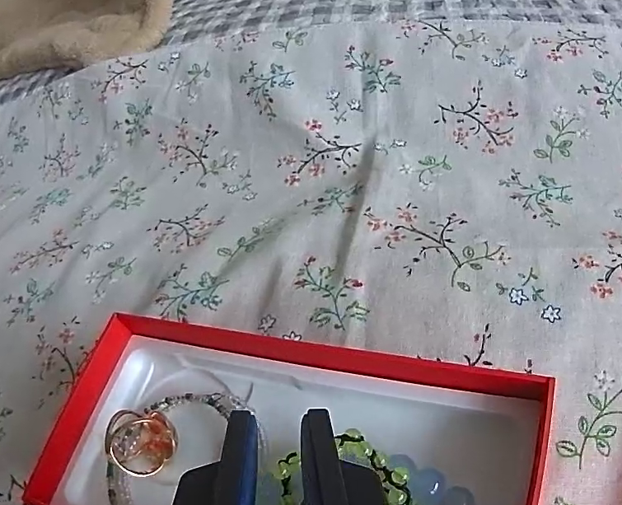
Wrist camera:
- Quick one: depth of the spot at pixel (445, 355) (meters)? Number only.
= 0.212
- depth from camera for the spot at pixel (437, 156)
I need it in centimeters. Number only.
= 32.2
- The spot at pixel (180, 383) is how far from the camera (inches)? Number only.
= 7.9
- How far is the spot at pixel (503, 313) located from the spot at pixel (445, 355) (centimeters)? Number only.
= 3.5
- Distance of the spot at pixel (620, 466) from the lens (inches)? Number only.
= 6.4
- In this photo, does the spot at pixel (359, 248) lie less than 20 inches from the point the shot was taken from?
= yes
